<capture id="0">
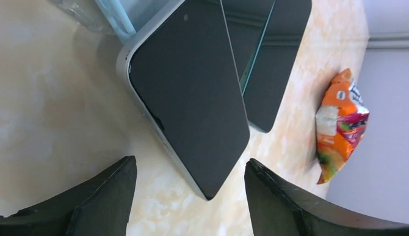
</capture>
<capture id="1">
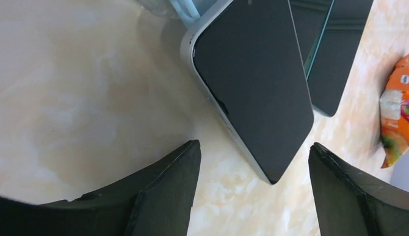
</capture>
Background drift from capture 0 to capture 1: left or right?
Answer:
Right
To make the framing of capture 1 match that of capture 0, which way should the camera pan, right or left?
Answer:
Right
